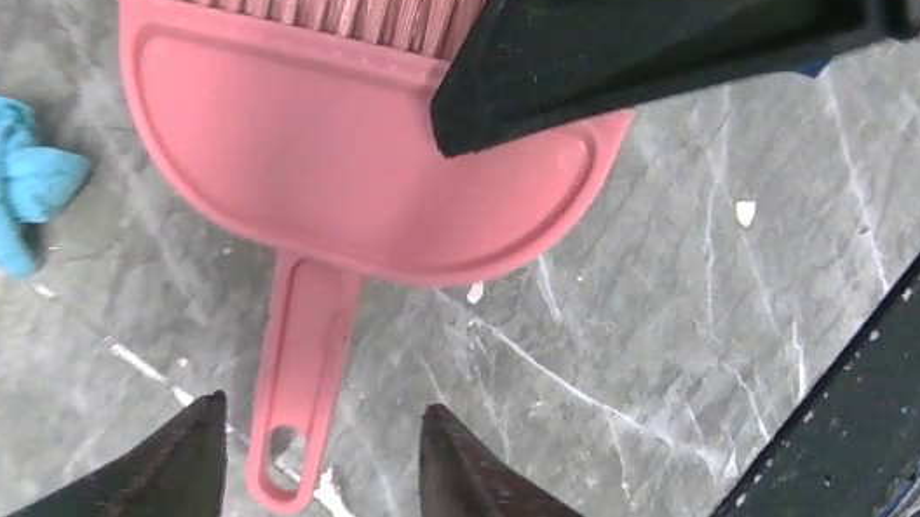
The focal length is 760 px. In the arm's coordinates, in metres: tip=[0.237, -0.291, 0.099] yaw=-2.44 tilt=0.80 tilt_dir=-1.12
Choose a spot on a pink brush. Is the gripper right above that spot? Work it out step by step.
Pink brush: pixel (349, 166)
Going straight down, the gripper lands at: (281, 366)
Gap right in the picture ≈ 0.013 m
Gap up in the picture ≈ 0.051 m
Picture right, in the arm's axes = (cos(yaw), sin(yaw)) = (cos(-2.44), sin(-2.44)) = (-0.764, -0.645)
Picture up, in the arm's axes = (-sin(yaw), cos(yaw)) = (0.645, -0.764)
Move = gap right × picture right + gap up × picture up = 0.013 × (-0.764, -0.645) + 0.051 × (0.645, -0.764) = (0.023, -0.047) m
Goal = tip + move = (0.237, -0.291) + (0.023, -0.047) = (0.260, -0.338) m
Distance to move = √(0.023² + (-0.047)²) = 0.052 m
Lined up (within 0.02 m)? 0.052 ≥ 0.02, so no
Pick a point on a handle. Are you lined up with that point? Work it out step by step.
Handle: pixel (300, 366)
Going straight down, the gripper lands at: (281, 366)
Gap right in the picture ≈ 0.005 m
Gap up in the picture ≈ 0.000 m
Picture right, in the arm's axes = (cos(yaw), sin(yaw)) = (cos(-2.44), sin(-2.44)) = (-0.764, -0.645)
Picture up, in the arm's axes = (-sin(yaw), cos(yaw)) = (0.645, -0.764)
Move = gap right × picture right + gap up × picture up = 0.005 × (-0.764, -0.645) + 0.000 × (0.645, -0.764) = (-0.004, -0.003) m
Goal = tip + move = (0.237, -0.291) + (-0.004, -0.003) = (0.233, -0.294) m
Distance to move = √((-0.004)² + (-0.003)²) = 0.005 m
Lined up (within 0.02 m)? 0.005 < 0.02, so yes
